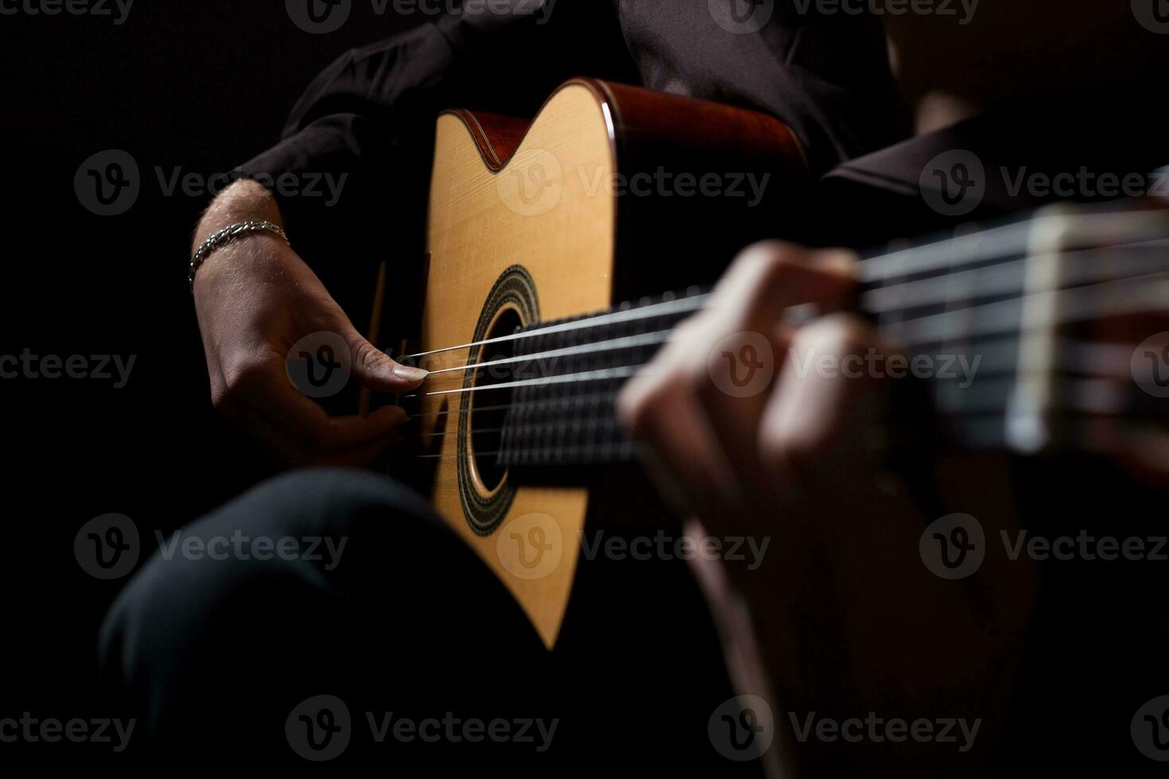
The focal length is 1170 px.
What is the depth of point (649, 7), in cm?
69.7
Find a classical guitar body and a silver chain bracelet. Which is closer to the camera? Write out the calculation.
Classical guitar body: pixel (549, 271), depth ≈ 57.6 cm
Silver chain bracelet: pixel (227, 239), depth ≈ 75.7 cm
Compare the depths: 57.6 < 75.7
Closer to the camera: classical guitar body
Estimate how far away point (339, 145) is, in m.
0.815
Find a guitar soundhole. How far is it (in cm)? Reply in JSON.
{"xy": [491, 403], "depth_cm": 61.1}
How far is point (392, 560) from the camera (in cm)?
46.0
